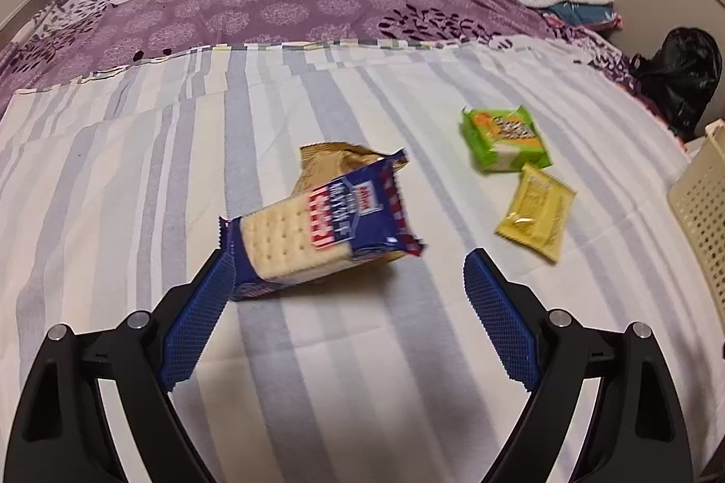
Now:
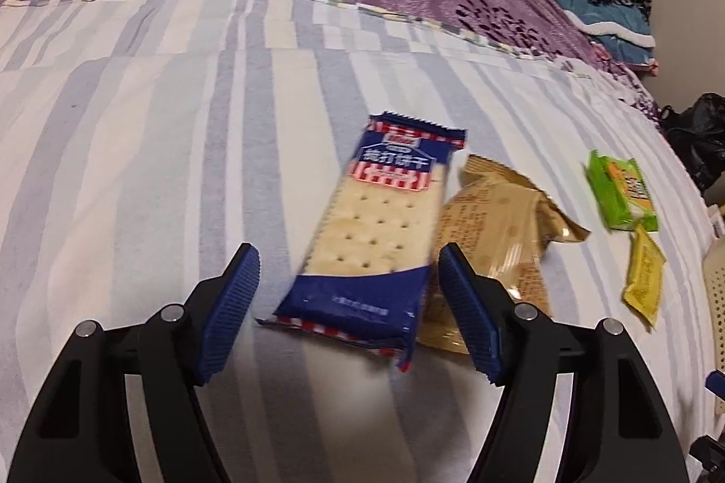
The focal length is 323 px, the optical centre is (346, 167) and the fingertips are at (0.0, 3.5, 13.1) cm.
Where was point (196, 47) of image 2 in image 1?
[159, 105]
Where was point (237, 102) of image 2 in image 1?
[170, 138]
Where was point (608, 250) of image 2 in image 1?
[478, 191]
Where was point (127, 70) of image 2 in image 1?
[111, 127]
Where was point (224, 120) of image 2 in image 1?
[162, 152]
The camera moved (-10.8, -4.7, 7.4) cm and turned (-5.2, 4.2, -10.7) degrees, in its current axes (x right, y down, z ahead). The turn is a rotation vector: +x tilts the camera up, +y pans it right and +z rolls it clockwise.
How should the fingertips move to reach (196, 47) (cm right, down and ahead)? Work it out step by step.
In image 1: (159, 105)
Lens distortion: too large to triangulate
Estimated depth: about 26.6 cm
Right of the camera: about -14.2 cm
Down from the camera: about -11.3 cm
Offset = (right, down, depth) - fingertips = (-14.2, -11.3, 26.6) - (0.0, 3.5, 13.1) = (-14.2, -14.8, 13.5) cm
Between the fingers? no
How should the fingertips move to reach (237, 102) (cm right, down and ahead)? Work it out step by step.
In image 1: (170, 138)
Lens distortion: too large to triangulate
Estimated depth: about 17.8 cm
Right of the camera: about -6.4 cm
Down from the camera: about -3.8 cm
Offset = (right, down, depth) - fingertips = (-6.4, -3.8, 17.8) - (0.0, 3.5, 13.1) = (-6.4, -7.3, 4.7) cm
Between the fingers? no
